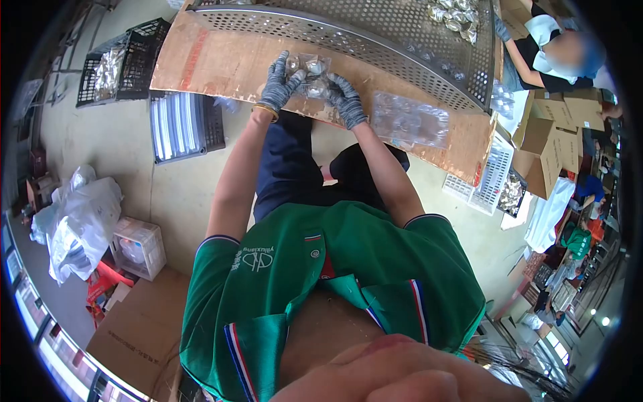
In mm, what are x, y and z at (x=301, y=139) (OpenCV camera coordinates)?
(-45, -162, 498)

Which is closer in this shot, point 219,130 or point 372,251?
point 372,251

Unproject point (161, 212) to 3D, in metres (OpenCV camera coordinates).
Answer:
(-1.042, 0.051, 1.063)

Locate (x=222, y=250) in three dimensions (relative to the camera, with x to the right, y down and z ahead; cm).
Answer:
(-13.4, 6.4, 25.9)

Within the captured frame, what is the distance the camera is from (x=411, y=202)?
39.0cm

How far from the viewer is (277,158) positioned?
0.482 m

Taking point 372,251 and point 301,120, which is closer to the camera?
point 372,251

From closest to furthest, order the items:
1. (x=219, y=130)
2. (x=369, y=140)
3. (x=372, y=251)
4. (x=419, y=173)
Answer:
(x=372, y=251), (x=369, y=140), (x=219, y=130), (x=419, y=173)

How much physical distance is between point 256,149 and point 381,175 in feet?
0.844

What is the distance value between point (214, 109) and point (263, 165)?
0.612 meters

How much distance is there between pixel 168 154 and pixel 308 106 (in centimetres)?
67.8

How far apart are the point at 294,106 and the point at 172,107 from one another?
1.986ft

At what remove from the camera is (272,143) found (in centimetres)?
48.4

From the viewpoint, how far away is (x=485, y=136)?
0.559 m

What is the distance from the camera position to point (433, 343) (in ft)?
0.471

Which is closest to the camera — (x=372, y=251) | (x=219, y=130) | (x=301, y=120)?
(x=372, y=251)

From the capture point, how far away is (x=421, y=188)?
1234 mm

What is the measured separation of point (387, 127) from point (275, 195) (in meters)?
0.339

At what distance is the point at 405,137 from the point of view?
50.3cm

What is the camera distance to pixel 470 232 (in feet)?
4.543

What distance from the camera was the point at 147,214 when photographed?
1.029 metres

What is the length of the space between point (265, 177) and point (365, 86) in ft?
1.156

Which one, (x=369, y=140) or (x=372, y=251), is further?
(x=369, y=140)
